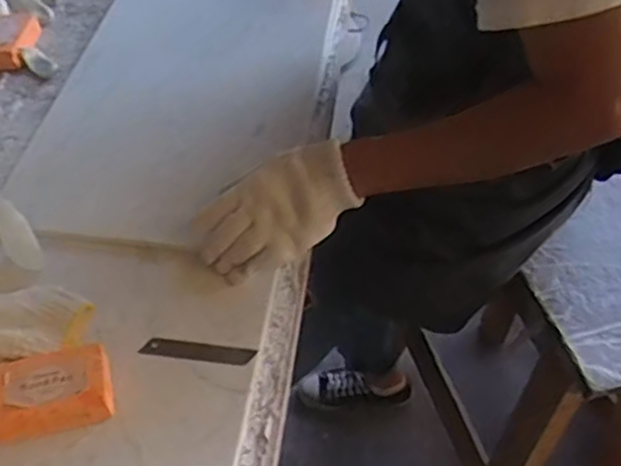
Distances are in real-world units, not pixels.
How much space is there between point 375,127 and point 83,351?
1.465ft

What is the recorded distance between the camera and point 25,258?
0.639 m

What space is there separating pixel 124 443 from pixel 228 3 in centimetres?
64.0

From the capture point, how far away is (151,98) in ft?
2.596

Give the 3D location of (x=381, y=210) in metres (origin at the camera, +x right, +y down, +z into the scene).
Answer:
(0.082, -0.025, 0.800)

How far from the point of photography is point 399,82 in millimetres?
759

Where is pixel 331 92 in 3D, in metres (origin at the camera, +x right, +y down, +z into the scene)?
(0.025, -0.172, 0.853)

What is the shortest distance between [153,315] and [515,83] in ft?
1.199

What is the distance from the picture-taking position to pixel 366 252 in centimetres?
84.9

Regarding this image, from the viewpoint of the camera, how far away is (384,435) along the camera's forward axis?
53.76 inches

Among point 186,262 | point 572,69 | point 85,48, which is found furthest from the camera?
point 85,48

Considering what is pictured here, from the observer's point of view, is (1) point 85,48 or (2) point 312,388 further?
(2) point 312,388

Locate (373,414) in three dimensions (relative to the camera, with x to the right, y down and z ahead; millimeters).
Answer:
(128, 368, 1385)

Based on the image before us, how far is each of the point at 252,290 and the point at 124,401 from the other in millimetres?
153

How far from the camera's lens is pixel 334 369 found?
4.709ft

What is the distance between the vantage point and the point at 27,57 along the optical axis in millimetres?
861

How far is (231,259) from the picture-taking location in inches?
25.02

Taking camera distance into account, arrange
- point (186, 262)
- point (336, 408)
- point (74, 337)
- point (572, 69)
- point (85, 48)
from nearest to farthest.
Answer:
1. point (572, 69)
2. point (74, 337)
3. point (186, 262)
4. point (85, 48)
5. point (336, 408)

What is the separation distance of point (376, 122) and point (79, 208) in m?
0.360

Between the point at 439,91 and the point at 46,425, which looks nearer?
the point at 46,425

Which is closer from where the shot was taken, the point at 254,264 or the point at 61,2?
the point at 254,264

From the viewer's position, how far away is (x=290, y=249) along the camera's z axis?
0.619 metres

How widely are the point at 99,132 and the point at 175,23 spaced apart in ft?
0.828
